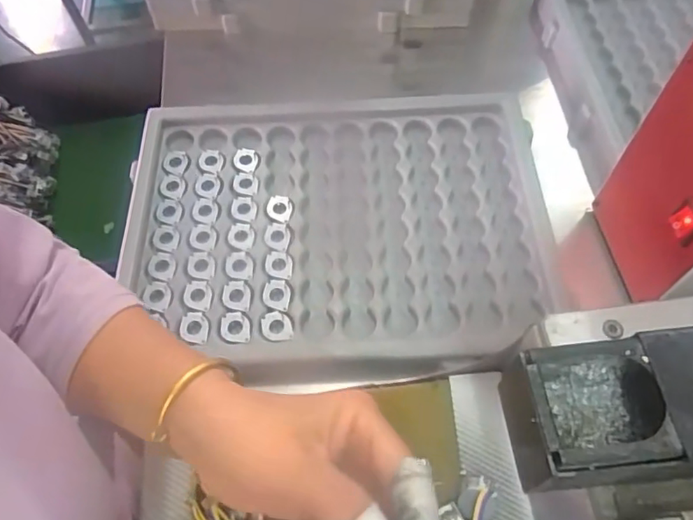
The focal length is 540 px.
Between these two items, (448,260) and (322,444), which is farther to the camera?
(448,260)

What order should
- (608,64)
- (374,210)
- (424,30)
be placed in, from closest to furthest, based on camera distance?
1. (374,210)
2. (608,64)
3. (424,30)

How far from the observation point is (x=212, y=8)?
25.60 inches

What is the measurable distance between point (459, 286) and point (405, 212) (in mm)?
90

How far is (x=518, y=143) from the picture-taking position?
559 millimetres

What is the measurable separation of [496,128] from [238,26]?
13.61 inches

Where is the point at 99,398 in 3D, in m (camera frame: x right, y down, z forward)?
(-0.136, 0.075, 0.301)

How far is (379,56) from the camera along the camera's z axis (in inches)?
28.27

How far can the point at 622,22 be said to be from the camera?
655 millimetres

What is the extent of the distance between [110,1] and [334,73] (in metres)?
1.822

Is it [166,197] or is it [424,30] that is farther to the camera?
[424,30]

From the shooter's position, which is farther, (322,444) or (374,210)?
(374,210)

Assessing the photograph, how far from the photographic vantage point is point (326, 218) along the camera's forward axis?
1.748 ft

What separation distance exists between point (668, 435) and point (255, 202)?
40.2 cm

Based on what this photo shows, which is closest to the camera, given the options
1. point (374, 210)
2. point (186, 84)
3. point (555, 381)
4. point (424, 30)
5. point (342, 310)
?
point (555, 381)

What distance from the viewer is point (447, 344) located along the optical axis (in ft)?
1.473

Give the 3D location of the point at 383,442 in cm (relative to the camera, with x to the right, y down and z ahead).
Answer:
(1.6, 7.8, 23.9)

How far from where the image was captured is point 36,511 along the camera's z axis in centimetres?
21.6

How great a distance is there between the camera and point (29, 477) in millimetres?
219

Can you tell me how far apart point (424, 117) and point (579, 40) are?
240 millimetres

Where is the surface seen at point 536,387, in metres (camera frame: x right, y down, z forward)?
(0.083, 0.055, 0.242)

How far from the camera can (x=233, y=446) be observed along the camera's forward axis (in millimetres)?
239

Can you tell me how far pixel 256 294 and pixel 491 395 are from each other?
8.46 inches
